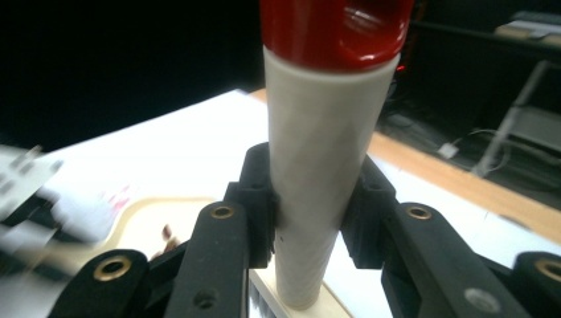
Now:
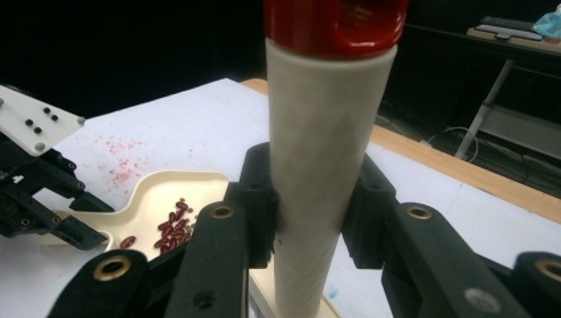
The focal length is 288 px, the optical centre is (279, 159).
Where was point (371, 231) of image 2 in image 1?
on the gripper
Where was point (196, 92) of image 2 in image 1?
[203, 106]
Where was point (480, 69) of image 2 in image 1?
[512, 68]
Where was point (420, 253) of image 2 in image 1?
on the gripper
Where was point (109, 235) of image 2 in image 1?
hidden
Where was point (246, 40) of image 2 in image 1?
[261, 43]
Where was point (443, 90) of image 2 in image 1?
[470, 90]
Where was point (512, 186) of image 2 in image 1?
[547, 214]
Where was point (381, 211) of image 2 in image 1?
on the gripper
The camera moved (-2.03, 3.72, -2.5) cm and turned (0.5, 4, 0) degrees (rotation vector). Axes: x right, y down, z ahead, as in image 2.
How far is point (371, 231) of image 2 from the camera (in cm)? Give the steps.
In image 1: it moves with the camera, so can't triangulate
Depth ≈ 8.0 cm
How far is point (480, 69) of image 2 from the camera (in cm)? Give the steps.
In image 1: (512, 68)
Lens distortion: small
With the camera's turn undone = (512, 68) rotated by (-0.5, -4, 0) degrees = (480, 75)
Parallax in y = 75 − 69 = 6 px, too small to triangulate
Depth ≈ 137.5 cm
